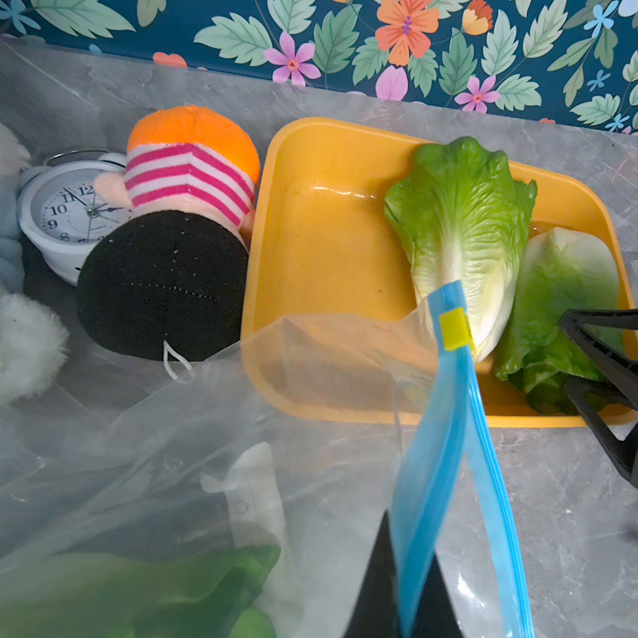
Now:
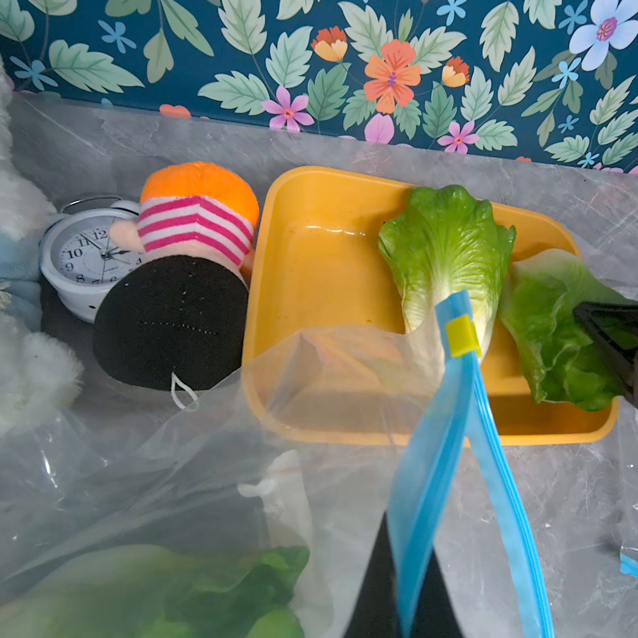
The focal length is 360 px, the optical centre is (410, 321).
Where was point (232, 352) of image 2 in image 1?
[230, 320]
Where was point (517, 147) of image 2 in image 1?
[541, 106]
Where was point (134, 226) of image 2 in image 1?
[120, 178]
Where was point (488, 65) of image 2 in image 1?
[514, 9]
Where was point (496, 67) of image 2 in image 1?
[523, 11]
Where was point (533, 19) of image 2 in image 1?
out of view
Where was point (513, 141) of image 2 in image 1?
[537, 100]
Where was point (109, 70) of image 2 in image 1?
[96, 11]
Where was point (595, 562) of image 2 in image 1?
[618, 551]
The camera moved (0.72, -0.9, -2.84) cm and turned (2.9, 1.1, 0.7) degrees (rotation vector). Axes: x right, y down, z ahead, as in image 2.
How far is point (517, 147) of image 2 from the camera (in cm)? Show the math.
Same point in image 1: (541, 106)
Lens distortion: small, but non-square pixels can throw off triangulation
Depth ≈ 56.9 cm
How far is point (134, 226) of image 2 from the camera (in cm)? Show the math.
Same point in image 1: (120, 178)
Lens distortion: small, but non-square pixels can throw off triangulation
Depth ≈ 28.0 cm
